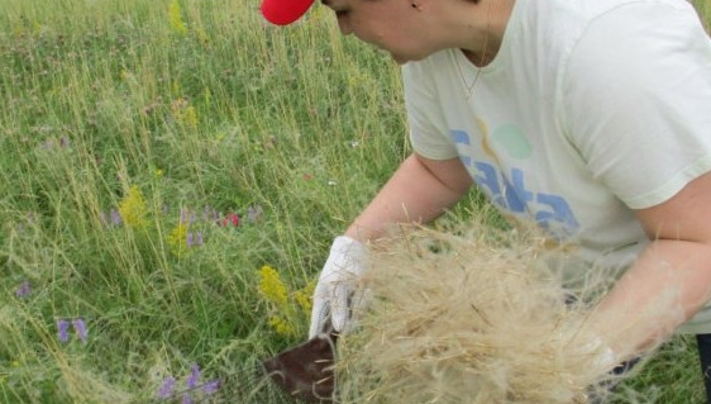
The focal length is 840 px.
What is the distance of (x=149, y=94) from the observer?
3531 millimetres

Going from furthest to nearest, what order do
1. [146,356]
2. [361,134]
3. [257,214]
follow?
1. [361,134]
2. [257,214]
3. [146,356]

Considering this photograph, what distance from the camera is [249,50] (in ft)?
12.9

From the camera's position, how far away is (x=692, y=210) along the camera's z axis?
1.05 m

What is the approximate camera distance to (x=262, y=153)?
9.66 feet

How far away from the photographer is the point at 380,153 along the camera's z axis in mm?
2809

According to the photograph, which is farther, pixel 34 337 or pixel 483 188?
pixel 34 337

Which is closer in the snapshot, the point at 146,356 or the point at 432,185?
the point at 432,185

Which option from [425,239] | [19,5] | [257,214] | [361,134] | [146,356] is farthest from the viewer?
[19,5]

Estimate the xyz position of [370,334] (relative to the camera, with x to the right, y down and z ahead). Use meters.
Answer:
(0.02, 0.19, 1.19)

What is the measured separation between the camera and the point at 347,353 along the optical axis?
1.24 metres

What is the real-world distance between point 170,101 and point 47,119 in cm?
48

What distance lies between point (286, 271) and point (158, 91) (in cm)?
173

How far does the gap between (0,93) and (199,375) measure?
91.4 inches

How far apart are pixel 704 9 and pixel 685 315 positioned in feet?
10.3

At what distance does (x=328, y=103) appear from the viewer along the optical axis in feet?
10.9

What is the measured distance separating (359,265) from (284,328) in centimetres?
61

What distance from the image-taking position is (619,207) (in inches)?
48.0

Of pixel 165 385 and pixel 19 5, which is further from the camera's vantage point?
pixel 19 5

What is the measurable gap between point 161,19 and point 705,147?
4.07 m

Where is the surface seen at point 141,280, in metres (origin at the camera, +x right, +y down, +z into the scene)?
(-0.56, 0.21, 2.22)

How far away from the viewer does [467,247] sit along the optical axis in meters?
1.14

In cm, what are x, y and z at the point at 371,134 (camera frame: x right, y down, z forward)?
(6, -24, 300)
